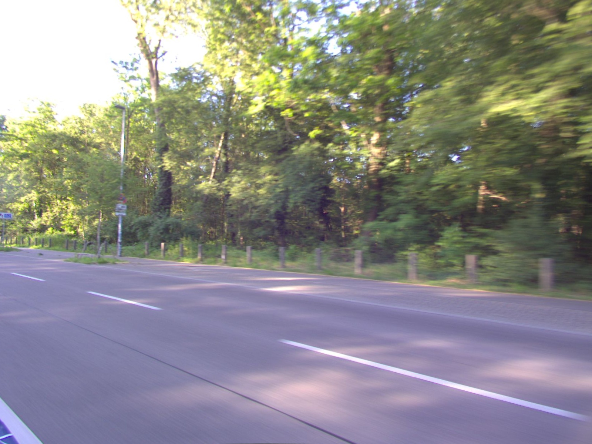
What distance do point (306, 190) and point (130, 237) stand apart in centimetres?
1753

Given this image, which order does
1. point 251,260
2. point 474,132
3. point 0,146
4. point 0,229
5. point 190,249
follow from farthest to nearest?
point 0,146, point 0,229, point 190,249, point 251,260, point 474,132

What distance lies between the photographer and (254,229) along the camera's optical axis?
23.0 m

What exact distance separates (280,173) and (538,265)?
12.6 meters

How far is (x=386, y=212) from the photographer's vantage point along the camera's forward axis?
17633mm

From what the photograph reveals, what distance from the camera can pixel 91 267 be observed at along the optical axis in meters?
14.6

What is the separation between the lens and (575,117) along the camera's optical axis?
10.3 meters

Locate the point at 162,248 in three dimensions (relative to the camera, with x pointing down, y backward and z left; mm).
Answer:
(1577, -22313, 8247)

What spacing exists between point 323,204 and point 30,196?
1428 inches

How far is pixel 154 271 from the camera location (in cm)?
1353

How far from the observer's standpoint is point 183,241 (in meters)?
19.8

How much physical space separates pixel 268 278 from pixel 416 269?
4.49 m

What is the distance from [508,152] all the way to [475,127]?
441 cm

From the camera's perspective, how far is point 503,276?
36.3 feet

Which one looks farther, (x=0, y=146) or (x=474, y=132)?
(x=0, y=146)

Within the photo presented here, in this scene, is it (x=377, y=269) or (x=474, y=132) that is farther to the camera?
(x=377, y=269)

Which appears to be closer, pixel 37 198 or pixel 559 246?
pixel 559 246

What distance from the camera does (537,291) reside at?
31.7ft

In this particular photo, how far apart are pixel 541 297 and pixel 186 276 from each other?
9575 millimetres

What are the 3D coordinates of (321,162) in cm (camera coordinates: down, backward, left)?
(-283, -1826, -122)

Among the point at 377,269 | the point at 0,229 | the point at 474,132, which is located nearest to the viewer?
the point at 474,132

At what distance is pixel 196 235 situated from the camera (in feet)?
73.6

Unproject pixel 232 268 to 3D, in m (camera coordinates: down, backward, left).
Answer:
(1.92, -15.40, 2.68)
